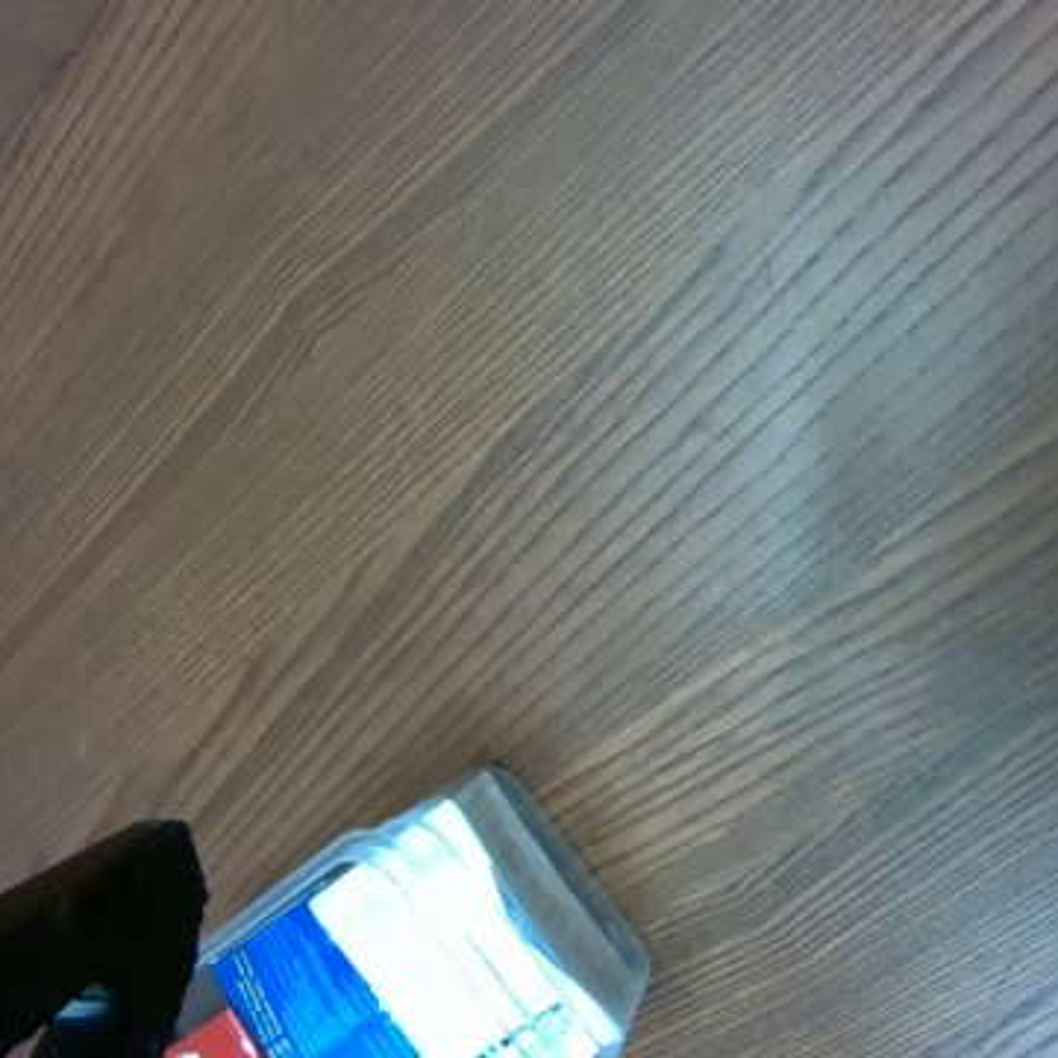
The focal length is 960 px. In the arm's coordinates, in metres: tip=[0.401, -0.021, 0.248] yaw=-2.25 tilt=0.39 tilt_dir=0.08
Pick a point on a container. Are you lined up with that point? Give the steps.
Container: pixel (436, 944)
Going straight down, the gripper lands at: (842, 523)
Gap right in the image ≈ -0.140 m
Gap up in the image ≈ -0.162 m
Image right, in the arm's axes = (cos(yaw), sin(yaw)) = (cos(-2.25), sin(-2.25)) = (-0.628, -0.778)
Image up, in the arm's axes = (-sin(yaw), cos(yaw)) = (0.778, -0.628)
Move = gap right × image right + gap up × image up = -0.140 × (-0.628, -0.778) + (-0.162) × (0.778, -0.628) = (-0.038, 0.211) m
New position = tip + move = (0.401, -0.021) + (-0.038, 0.211) = (0.363, 0.190) m
Distance to move = √((-0.038)² + 0.211²) = 0.214 m
Lined up (within 0.02 m)? 0.214 ≥ 0.02, so no
